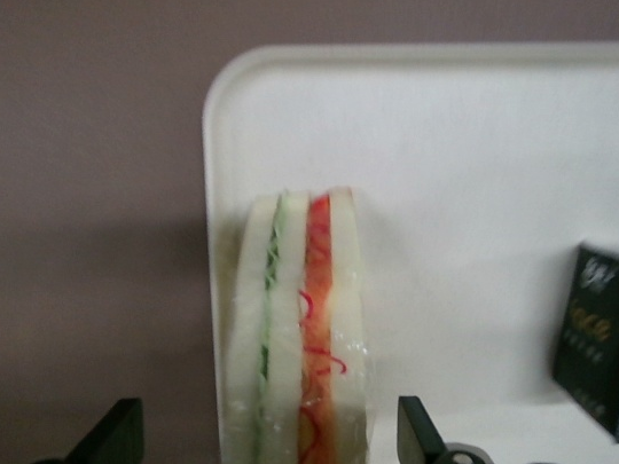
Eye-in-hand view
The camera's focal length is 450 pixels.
closer: the sandwich near (300, 353) or the point at (76, 219)	the sandwich near (300, 353)
closer: the point at (344, 312) or the point at (102, 267)	the point at (344, 312)
lens-to-tray near (478, 158) distance	8.3 in
the tray near (478, 158) to the sandwich near (300, 353) dist	5.2 in
camera-to-point at (406, 347) distance	8.9 in
the point at (534, 163) to the point at (76, 219) dist	9.0 in
